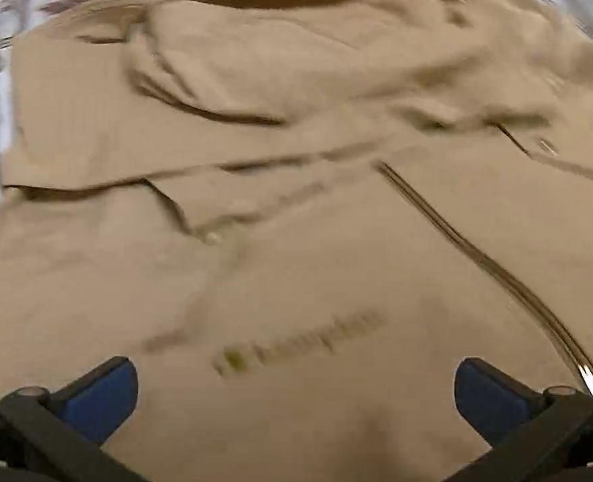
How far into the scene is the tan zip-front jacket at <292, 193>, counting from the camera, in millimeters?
318 mm
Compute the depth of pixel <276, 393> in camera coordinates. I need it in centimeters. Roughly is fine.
20 cm
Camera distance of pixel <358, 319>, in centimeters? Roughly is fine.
23 cm
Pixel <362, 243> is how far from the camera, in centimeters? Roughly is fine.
27 cm
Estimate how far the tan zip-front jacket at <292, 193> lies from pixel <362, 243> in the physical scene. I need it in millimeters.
66 mm
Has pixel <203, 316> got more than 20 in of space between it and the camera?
No
